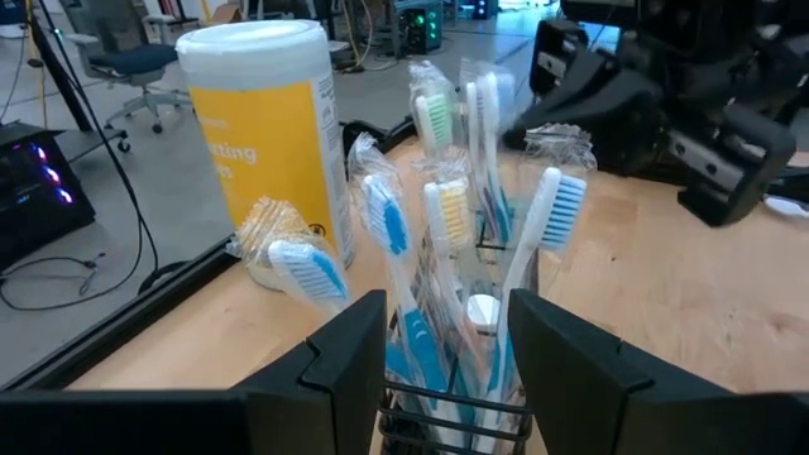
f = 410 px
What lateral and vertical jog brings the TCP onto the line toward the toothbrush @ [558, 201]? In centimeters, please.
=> Translate 4.2 centimeters to the right and 1.6 centimeters up.
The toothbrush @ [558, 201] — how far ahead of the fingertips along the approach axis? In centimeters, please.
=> About 4.2 centimeters.
